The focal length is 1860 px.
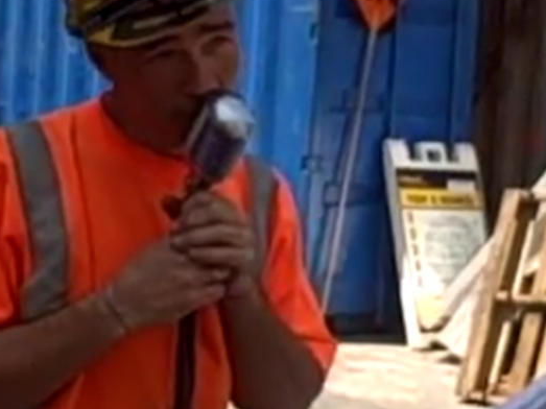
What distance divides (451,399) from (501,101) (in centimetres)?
348

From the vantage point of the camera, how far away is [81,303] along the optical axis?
6.45ft

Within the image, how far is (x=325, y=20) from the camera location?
999cm

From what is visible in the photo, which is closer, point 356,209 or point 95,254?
point 95,254

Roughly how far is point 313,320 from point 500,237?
668 cm

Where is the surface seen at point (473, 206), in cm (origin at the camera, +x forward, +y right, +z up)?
(1062, 114, -1)

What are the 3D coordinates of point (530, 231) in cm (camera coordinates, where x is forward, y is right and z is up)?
(890, 123, -13)

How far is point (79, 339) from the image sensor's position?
1.95m

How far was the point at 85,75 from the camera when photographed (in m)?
11.1

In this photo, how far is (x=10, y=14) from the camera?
11.8 metres

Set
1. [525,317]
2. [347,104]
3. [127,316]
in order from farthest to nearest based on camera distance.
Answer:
1. [347,104]
2. [525,317]
3. [127,316]

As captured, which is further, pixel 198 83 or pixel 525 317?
pixel 525 317

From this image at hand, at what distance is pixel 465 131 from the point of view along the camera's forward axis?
10.9 metres

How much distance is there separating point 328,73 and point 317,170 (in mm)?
529

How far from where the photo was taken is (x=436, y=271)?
1021 centimetres

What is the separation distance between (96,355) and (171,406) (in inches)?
5.8

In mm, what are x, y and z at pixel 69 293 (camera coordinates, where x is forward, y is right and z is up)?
(2006, -221, -97)

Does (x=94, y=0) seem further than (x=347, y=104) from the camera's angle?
No

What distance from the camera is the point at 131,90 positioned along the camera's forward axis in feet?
6.66

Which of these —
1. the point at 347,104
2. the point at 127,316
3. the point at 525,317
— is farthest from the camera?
the point at 347,104

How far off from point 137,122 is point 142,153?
0.04m

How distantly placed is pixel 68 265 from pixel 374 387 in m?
6.89

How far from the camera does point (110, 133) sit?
207 centimetres
